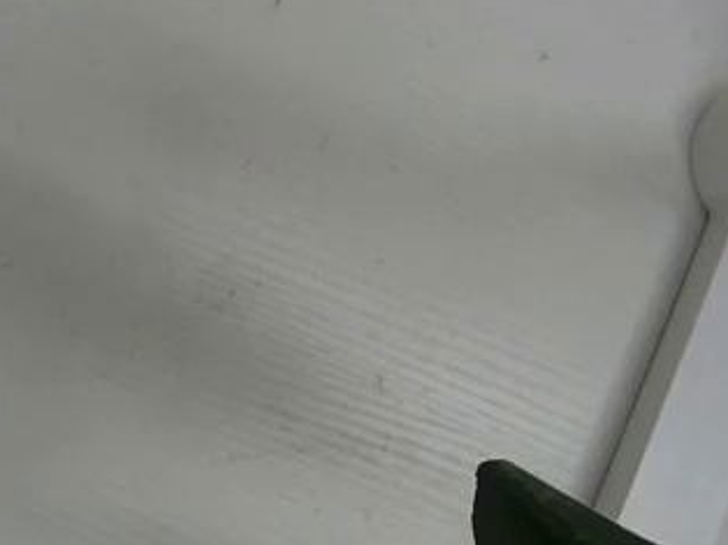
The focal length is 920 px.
(1) Tell me how far it is between the table @ (75, 154) and pixel (455, 460). In centimeters, please. Reply in plain English.
Solution: Straight line: 14.3 cm.
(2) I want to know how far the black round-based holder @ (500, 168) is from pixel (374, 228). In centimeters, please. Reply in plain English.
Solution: No black round-based holder in view, so I can't say.
